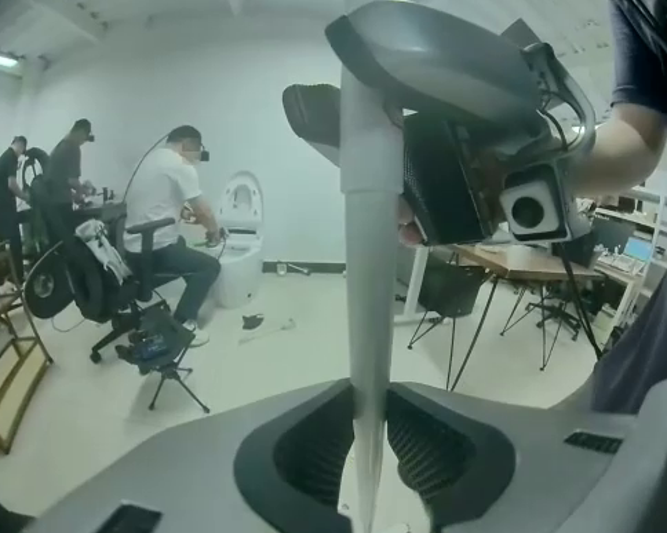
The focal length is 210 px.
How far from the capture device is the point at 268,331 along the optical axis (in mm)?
1326

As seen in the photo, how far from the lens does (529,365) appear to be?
0.963 meters

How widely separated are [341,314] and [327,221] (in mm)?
1022

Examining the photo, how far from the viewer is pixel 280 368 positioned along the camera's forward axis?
1.045m

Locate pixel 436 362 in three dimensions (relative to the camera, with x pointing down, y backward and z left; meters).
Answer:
(0.593, -1.090, -0.609)

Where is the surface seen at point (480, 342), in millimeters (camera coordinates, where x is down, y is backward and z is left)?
(566, -1240, -1064)

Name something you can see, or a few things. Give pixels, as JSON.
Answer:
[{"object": "thin white handle", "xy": [368, 256]}]

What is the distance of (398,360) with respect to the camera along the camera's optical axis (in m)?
1.119

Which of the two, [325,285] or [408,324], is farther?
[325,285]

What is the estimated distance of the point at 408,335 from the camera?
1338 mm

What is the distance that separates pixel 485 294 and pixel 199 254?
269.1cm

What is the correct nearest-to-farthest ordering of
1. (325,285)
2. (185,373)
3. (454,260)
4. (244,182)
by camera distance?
1. (185,373)
2. (454,260)
3. (244,182)
4. (325,285)

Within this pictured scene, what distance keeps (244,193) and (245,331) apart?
111.7cm

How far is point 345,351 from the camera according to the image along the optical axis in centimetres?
118.7

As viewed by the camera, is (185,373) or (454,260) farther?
(454,260)

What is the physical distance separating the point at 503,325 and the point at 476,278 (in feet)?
1.786

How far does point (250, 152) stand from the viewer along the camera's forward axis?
1.794 metres

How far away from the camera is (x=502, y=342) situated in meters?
1.220
